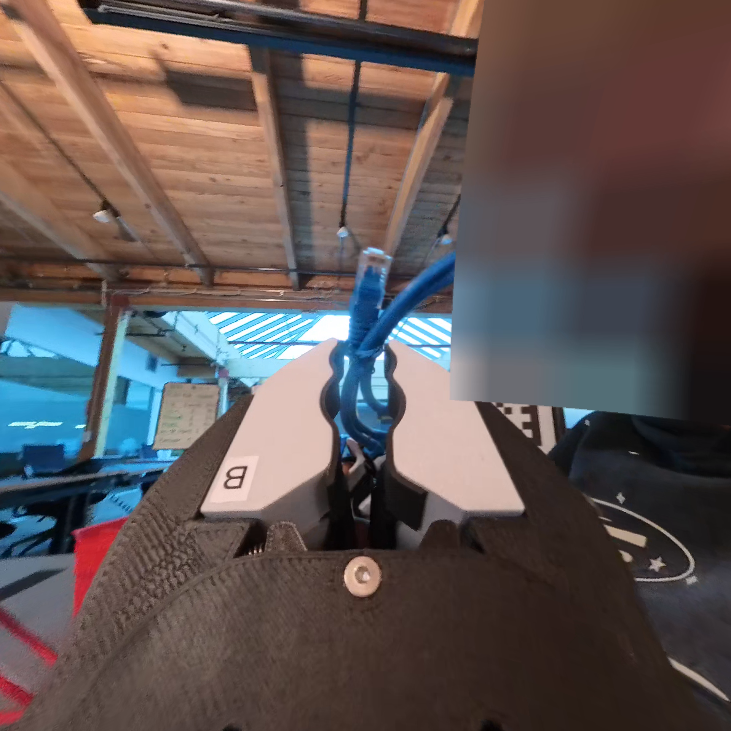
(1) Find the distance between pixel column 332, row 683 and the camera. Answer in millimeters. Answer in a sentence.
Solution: Pixel column 332, row 683 sits 39 millimeters from the camera.
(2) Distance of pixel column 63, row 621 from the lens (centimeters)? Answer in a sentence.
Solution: Pixel column 63, row 621 sits 38.4 centimeters from the camera.
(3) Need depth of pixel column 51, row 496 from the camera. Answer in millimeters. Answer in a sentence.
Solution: From the lens, pixel column 51, row 496 is about 2003 millimeters away.
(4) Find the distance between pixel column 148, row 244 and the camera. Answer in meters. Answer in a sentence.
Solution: From the lens, pixel column 148, row 244 is about 3.937 meters away.
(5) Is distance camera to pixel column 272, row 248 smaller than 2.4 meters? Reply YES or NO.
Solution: NO
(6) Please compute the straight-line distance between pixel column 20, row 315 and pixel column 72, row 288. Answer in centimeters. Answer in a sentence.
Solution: A string stretched from pixel column 20, row 315 to pixel column 72, row 288 would measure 79.8 centimeters.
